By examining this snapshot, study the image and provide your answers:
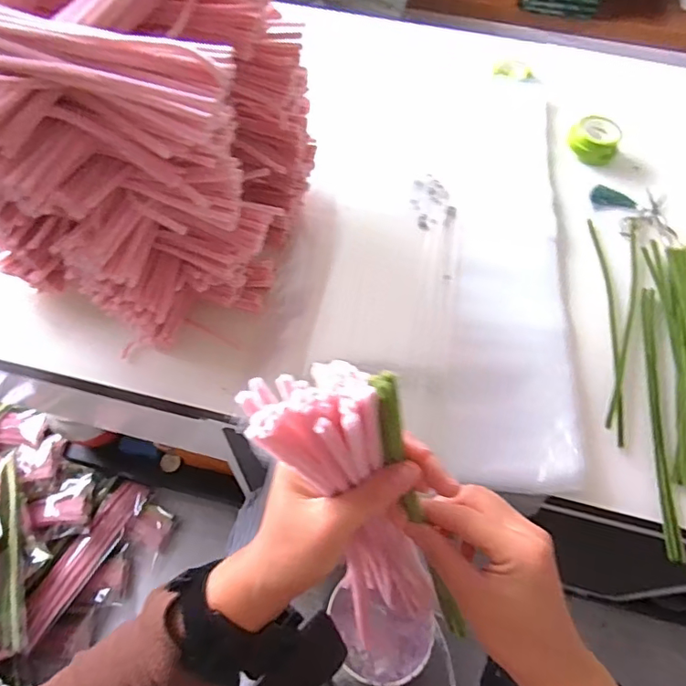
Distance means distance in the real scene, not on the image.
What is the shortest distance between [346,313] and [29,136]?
1.064 ft

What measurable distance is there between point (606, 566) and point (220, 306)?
0.86 meters

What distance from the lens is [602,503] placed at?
472 mm

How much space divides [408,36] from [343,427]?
0.81 metres

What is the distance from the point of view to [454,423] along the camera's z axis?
513 millimetres

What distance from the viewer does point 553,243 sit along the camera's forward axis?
24.66 inches

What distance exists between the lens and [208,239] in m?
0.48

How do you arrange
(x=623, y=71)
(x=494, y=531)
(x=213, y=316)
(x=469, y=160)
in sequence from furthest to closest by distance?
(x=623, y=71) > (x=469, y=160) > (x=213, y=316) > (x=494, y=531)

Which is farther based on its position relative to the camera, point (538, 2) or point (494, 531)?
point (538, 2)

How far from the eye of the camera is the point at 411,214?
640 mm

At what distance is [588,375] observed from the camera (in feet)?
1.77

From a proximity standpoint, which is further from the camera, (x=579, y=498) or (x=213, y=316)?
(x=213, y=316)

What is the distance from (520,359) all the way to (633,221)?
0.28 metres

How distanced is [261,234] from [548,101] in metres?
0.56

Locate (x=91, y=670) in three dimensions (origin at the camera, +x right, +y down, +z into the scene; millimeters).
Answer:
(-146, 191, 301)

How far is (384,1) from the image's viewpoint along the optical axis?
1.64 m

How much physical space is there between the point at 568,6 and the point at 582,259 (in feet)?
5.93

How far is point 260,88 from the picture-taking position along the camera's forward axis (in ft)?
1.55

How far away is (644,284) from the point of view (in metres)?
0.61

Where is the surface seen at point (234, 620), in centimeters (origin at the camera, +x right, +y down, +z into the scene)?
(-6.0, 15.4, 28.7)

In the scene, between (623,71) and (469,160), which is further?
(623,71)

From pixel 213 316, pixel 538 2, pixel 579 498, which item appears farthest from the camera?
pixel 538 2

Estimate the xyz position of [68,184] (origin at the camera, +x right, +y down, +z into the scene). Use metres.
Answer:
(-0.211, -0.123, 0.396)
